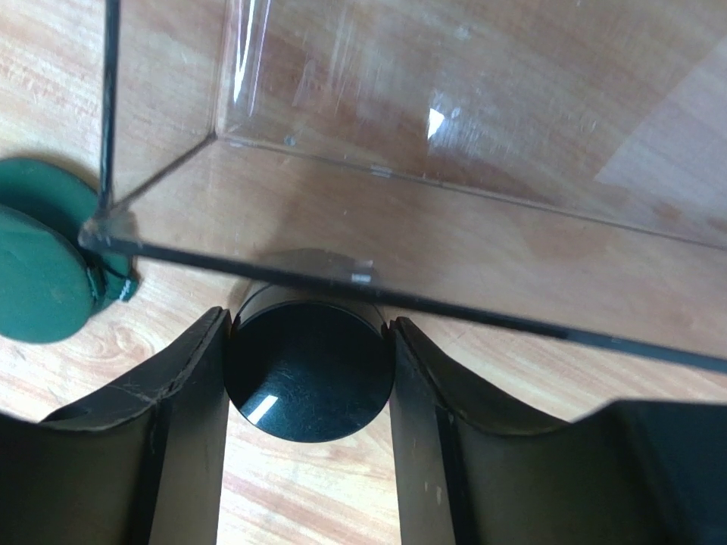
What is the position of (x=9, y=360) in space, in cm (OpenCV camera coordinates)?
(-12.3, 3.1, 15.7)

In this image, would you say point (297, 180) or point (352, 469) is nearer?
point (297, 180)

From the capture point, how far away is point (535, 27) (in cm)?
12.6

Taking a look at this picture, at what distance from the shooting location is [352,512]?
0.19 meters

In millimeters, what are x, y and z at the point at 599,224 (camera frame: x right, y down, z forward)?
(67, -14, 147)

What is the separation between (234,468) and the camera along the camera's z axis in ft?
0.59

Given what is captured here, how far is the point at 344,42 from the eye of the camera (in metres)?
0.12

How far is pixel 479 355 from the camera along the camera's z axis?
0.16 metres

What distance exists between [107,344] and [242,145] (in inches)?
3.25

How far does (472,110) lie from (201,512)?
0.12 m

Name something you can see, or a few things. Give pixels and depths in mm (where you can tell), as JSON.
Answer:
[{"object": "small black round jar", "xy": [308, 375], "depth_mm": 125}, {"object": "clear drawer", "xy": [473, 193]}, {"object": "flat dark-green round compact", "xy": [4, 267], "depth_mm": 128}]

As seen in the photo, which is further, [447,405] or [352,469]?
[352,469]

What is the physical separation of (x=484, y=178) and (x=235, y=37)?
0.252ft

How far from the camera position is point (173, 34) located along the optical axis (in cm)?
12.1

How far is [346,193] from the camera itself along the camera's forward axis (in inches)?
5.21

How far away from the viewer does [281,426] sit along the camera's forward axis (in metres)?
0.13
